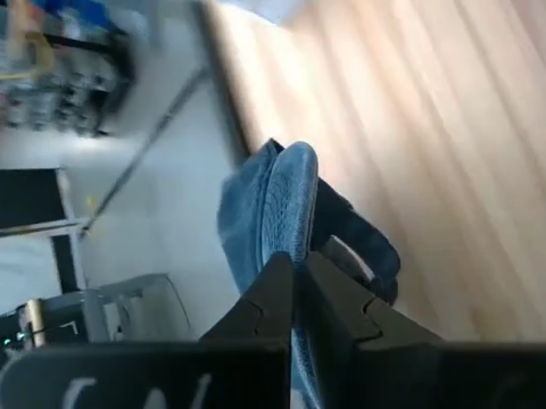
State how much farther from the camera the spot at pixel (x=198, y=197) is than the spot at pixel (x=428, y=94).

194.5 cm

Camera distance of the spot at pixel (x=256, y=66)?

37.6 cm

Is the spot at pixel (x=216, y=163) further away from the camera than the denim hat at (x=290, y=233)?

yes

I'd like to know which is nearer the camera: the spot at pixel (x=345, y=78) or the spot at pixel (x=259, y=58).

the spot at pixel (x=345, y=78)

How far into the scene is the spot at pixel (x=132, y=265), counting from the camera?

312.1 cm

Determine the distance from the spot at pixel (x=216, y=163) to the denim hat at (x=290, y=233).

193.2 cm

